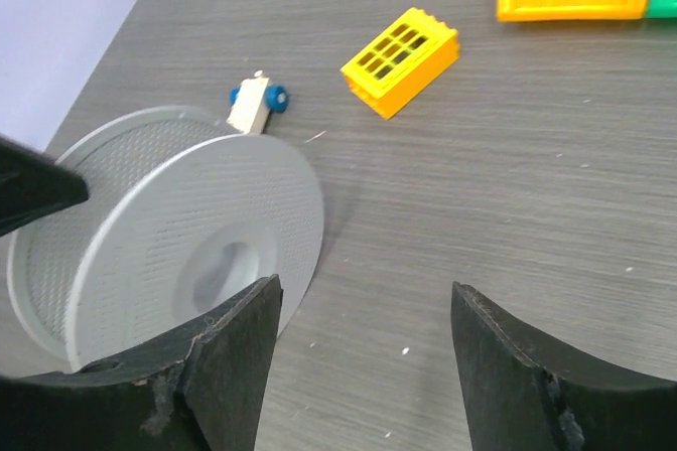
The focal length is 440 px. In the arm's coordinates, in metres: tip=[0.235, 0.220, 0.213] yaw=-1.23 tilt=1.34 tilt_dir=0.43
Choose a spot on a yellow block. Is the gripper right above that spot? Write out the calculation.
Yellow block: pixel (412, 52)
Going straight down, the gripper lands at: (462, 376)
Offset right in the image ≈ -0.014 m
Offset up in the image ≈ 0.288 m
Image right, in the arm's axes = (cos(yaw), sin(yaw)) = (cos(-1.23), sin(-1.23)) = (0.334, -0.942)
Image up, in the arm's axes = (-sin(yaw), cos(yaw)) = (0.942, 0.334)
Move = offset right * image right + offset up * image up = -0.014 * (0.334, -0.942) + 0.288 * (0.942, 0.334) = (0.267, 0.109) m
New position = tip + move = (0.235, 0.220) + (0.267, 0.109) = (0.502, 0.329) m
Distance to move = sqrt(0.267^2 + 0.109^2) = 0.288 m
Lined up (within 0.02 m)? 0.288 >= 0.02, so no
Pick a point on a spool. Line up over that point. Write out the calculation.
Spool: pixel (195, 221)
Going straight down, the gripper lands at: (462, 376)
Offset right in the image ≈ -0.115 m
Offset up in the image ≈ 0.066 m
Image right, in the arm's axes = (cos(yaw), sin(yaw)) = (cos(-1.23), sin(-1.23)) = (0.334, -0.942)
Image up, in the arm's axes = (-sin(yaw), cos(yaw)) = (0.942, 0.334)
Move = offset right * image right + offset up * image up = -0.115 * (0.334, -0.942) + 0.066 * (0.942, 0.334) = (0.024, 0.130) m
New position = tip + move = (0.235, 0.220) + (0.024, 0.130) = (0.259, 0.350) m
Distance to move = sqrt(0.024^2 + 0.130^2) = 0.132 m
Lined up before moving (within 0.02 m)? 0.132 >= 0.02, so no
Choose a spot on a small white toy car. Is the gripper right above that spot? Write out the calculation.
Small white toy car: pixel (258, 98)
Going straight down, the gripper lands at: (462, 376)
Offset right in the image ≈ -0.183 m
Offset up in the image ≈ 0.288 m
Image right, in the arm's axes = (cos(yaw), sin(yaw)) = (cos(-1.23), sin(-1.23)) = (0.334, -0.942)
Image up, in the arm's axes = (-sin(yaw), cos(yaw)) = (0.942, 0.334)
Move = offset right * image right + offset up * image up = -0.183 * (0.334, -0.942) + 0.288 * (0.942, 0.334) = (0.210, 0.269) m
New position = tip + move = (0.235, 0.220) + (0.210, 0.269) = (0.445, 0.489) m
Distance to move = sqrt(0.210^2 + 0.269^2) = 0.341 m
Lined up (within 0.02 m)? 0.341 >= 0.02, so no
